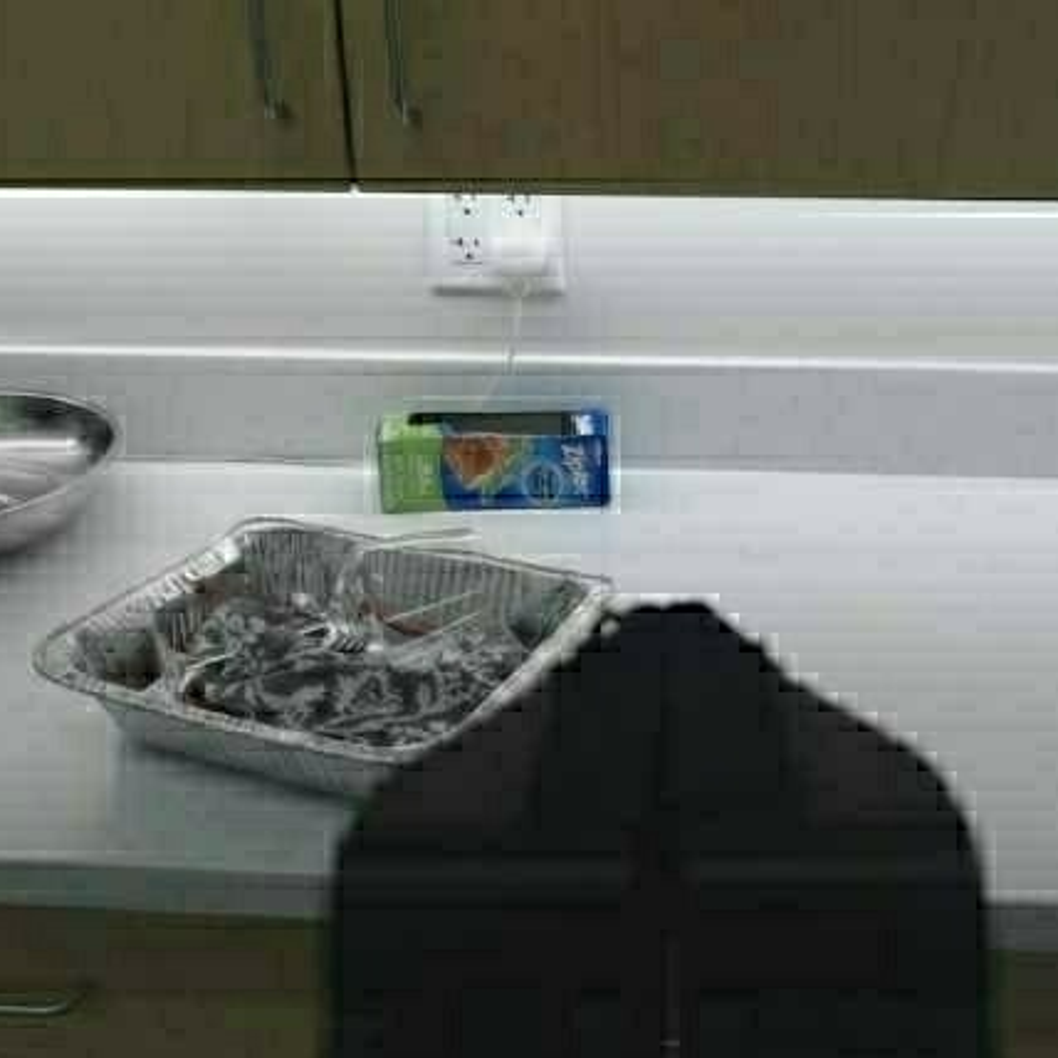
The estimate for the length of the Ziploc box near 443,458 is 17.0 cm.
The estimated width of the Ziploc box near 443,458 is 7.1 cm.
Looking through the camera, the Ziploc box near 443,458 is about 118.7 cm away.
